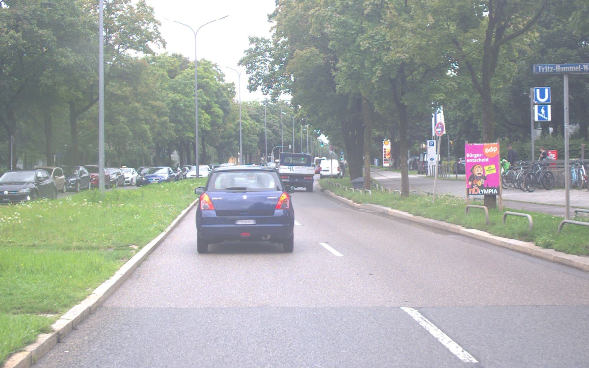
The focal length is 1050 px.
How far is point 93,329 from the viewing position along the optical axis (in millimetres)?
9576

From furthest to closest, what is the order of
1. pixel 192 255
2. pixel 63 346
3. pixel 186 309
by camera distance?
pixel 192 255 > pixel 186 309 > pixel 63 346

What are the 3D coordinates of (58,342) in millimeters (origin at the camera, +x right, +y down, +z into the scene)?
(-1893, 1306, 8504)

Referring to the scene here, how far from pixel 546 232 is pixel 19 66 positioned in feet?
151

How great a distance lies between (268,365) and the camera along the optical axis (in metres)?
8.08

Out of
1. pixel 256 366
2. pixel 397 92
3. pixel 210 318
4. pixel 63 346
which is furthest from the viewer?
pixel 397 92

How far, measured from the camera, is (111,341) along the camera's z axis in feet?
29.8

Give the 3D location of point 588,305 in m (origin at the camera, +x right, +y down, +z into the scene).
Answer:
(3.27, 1.37, 11.58)

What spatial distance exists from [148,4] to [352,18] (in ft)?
154

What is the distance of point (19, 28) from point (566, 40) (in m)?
30.9

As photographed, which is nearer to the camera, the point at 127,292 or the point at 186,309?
the point at 186,309

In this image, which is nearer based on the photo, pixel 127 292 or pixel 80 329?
pixel 80 329

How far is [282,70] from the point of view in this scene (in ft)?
201

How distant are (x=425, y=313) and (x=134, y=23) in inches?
2621

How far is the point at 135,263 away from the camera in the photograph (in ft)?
51.2

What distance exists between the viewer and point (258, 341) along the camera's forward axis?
9.13 meters

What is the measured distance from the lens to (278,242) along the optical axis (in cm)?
1717

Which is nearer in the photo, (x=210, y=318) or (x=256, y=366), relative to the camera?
(x=256, y=366)

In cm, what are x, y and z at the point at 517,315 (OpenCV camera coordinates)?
(229, 137, 1070)

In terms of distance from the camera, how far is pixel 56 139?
71.2 m

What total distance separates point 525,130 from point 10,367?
248ft

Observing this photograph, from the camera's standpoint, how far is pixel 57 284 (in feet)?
39.7

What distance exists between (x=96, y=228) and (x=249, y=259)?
591cm
